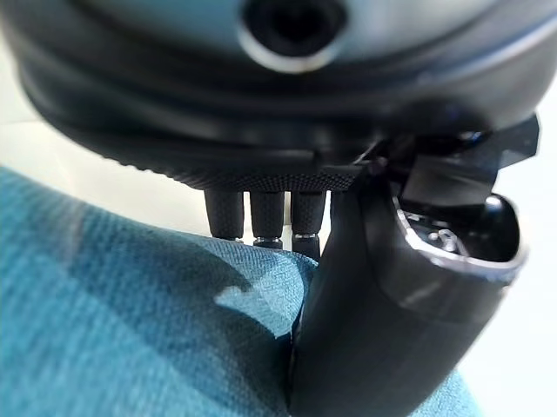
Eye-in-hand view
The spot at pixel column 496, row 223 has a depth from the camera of 5.9 centimetres.
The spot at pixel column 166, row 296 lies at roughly 6.9 centimetres from the camera.
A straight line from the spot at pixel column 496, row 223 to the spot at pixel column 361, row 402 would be 5.6 centimetres long.
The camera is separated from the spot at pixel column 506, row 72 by 4.3 centimetres.
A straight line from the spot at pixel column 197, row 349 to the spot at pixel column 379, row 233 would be 5.4 centimetres long.
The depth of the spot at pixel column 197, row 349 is 6.8 centimetres.
